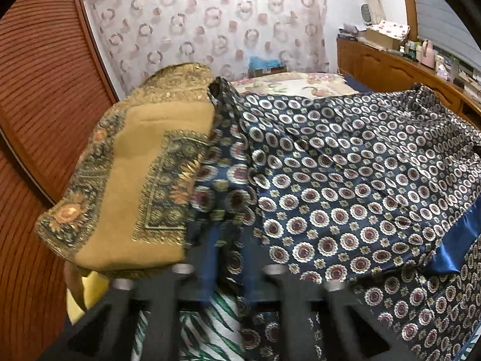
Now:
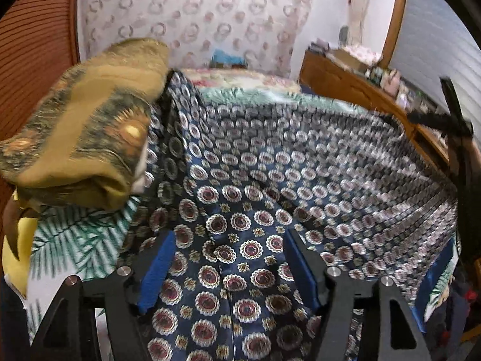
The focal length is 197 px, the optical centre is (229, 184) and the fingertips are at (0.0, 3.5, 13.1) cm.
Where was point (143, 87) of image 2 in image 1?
[200, 127]
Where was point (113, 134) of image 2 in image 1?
[184, 202]
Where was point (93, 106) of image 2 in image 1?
[146, 162]
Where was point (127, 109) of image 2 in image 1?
[190, 161]
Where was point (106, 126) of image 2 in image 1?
[173, 191]
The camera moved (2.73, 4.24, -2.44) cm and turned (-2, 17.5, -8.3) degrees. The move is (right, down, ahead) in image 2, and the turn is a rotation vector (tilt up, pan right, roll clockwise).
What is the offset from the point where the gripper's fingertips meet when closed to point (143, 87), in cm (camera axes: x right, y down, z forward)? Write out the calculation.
Match in image 1: (200, 127)
Lens distortion: too large to triangulate
Depth ~ 19.2 cm
Right of the camera ~ -10.0 cm
Down from the camera ~ -11.2 cm
From the fingertips = (right, down, depth) - fingertips = (-10.0, -11.2, 19.2) - (0.0, 3.5, 13.1) = (-10.0, -14.7, 6.1) cm
Would the fingertips close on that exact spot? no
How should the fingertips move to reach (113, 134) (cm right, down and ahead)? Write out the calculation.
Match in image 1: (184, 202)
Lens distortion: too large to triangulate
Depth ~ 14.3 cm
Right of the camera ~ -9.9 cm
Down from the camera ~ -4.3 cm
From the fingertips = (right, down, depth) - fingertips = (-9.9, -4.3, 14.3) - (0.0, 3.5, 13.1) = (-9.9, -7.8, 1.2) cm
Would the fingertips close on that exact spot? no
